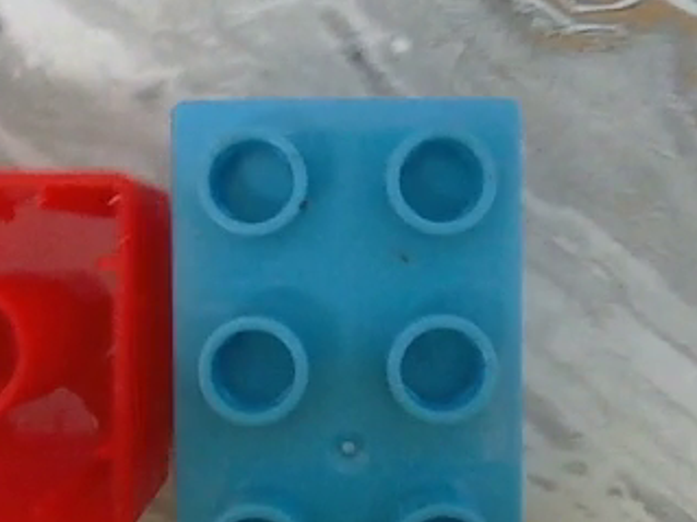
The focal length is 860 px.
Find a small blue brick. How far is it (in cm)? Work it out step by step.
Location: (350, 230)
Edge pixels: (177, 440), (520, 438)
Span in pixels = √((520 - 177)² + (440 - 438)²) = 343 px
True span ≈ 3.1 cm
Depth = focal length × true span / span in pixels = 860 × 3.1 / 343 = 7.8 cm
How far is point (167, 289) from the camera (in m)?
0.082
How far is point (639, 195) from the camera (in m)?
0.096
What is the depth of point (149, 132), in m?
0.096
